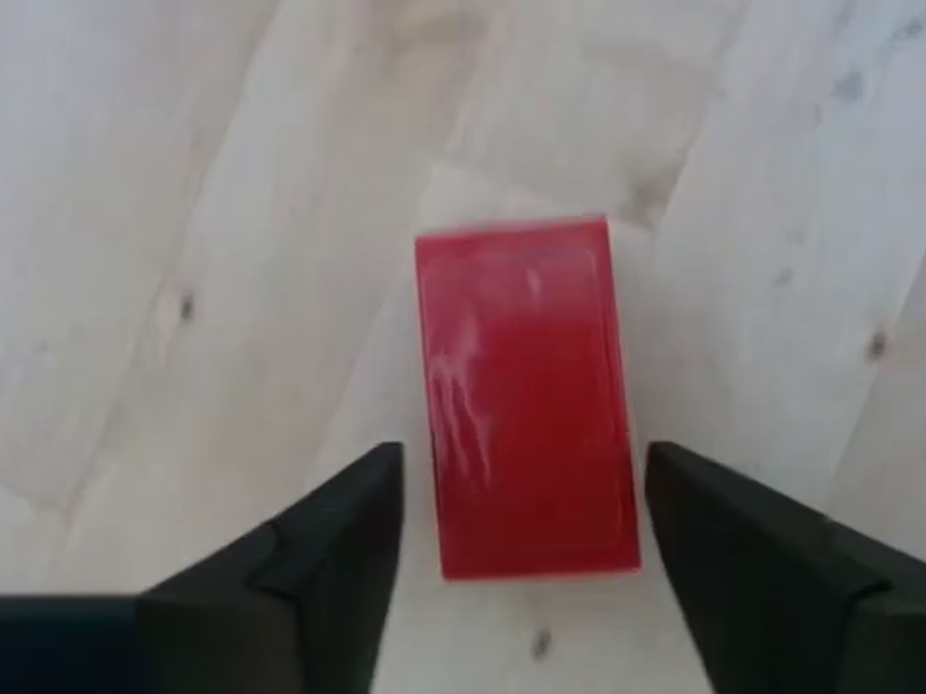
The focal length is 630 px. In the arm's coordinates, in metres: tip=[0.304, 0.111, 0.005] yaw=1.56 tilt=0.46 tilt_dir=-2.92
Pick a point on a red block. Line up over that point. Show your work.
Red block: at (527, 394)
Spot straight below the gripper: (521, 462)
Gap right in the picture ≈ 0.002 m
Gap up in the picture ≈ 0.011 m
Picture right, in the arm's axes = (cos(yaw), sin(yaw)) = (cos(1.56), sin(1.56)) = (0.011, 1.000)
Picture up, in the arm's axes = (-sin(yaw), cos(yaw)) = (-1.000, 0.011)
Move = gap right * picture right + gap up * picture up = 0.002 * (0.011, 1.000) + 0.011 * (-1.000, 0.011) = (-0.011, 0.002) m
Target = tip + move = (0.304, 0.111) + (-0.011, 0.002) = (0.293, 0.113) m
Length of the move = sqrt((-0.011)^2 + 0.002^2) = 0.011 m
Lined up to begin with (within 0.02 m)? 0.011 < 0.02, so yes
